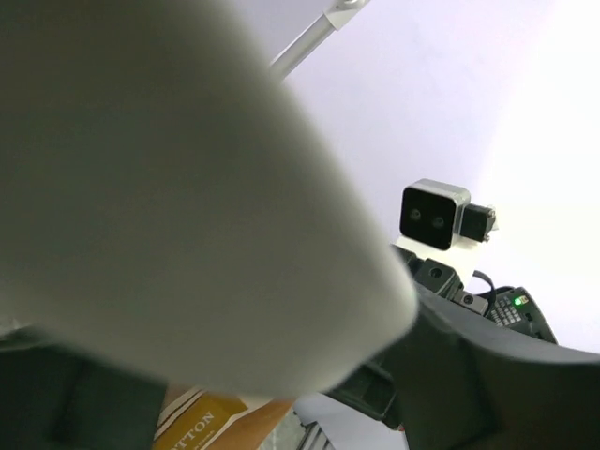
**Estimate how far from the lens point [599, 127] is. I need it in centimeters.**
60.4 cm.

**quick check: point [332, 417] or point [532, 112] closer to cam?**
Point [532, 112].

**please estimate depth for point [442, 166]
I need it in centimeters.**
68.0 cm.

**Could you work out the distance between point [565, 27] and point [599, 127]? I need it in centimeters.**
17.5 cm.

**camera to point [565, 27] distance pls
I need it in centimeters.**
60.0 cm.

